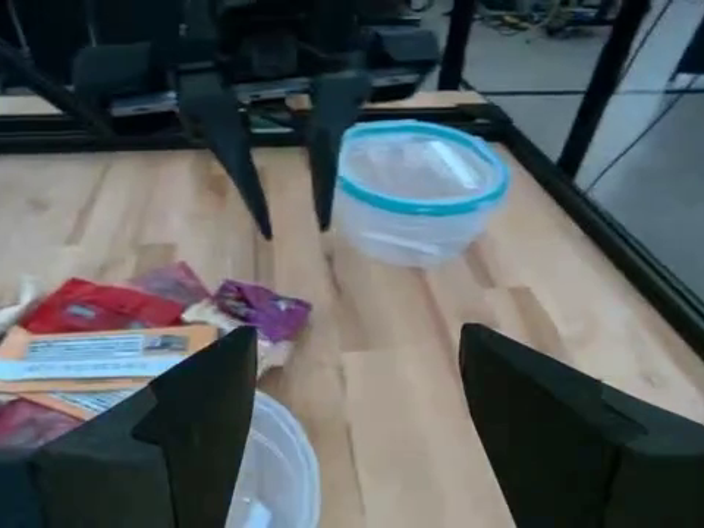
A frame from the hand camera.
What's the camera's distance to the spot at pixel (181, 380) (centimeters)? Depth: 7.4 centimeters.
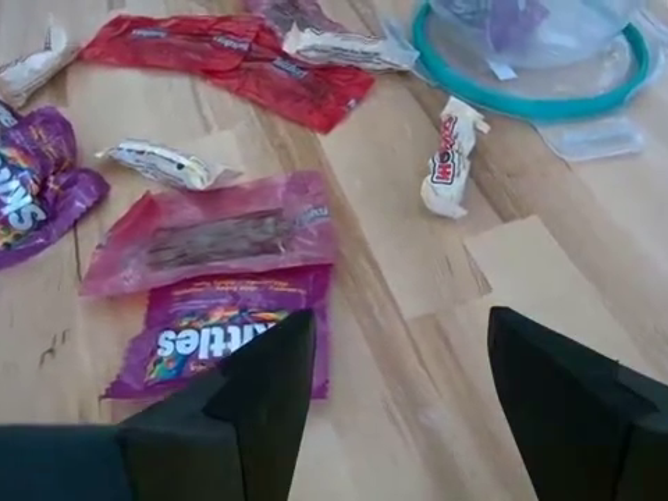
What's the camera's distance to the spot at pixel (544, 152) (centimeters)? Depth: 24.9 centimeters.
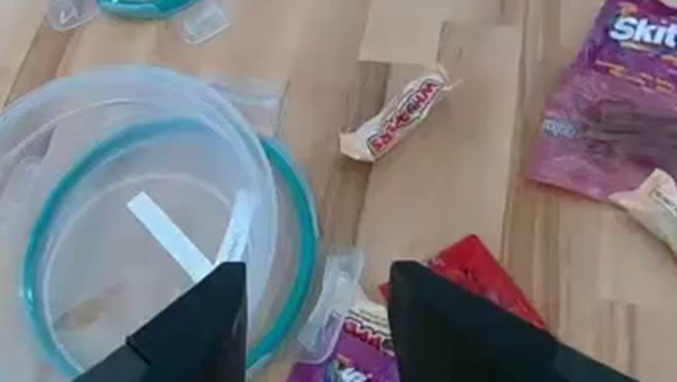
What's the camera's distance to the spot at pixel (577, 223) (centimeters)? Depth: 33.0 centimeters.
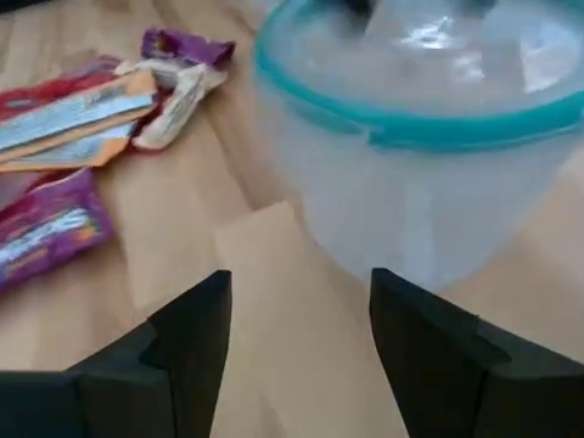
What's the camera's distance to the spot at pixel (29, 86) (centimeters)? Depth: 32.7 centimeters.
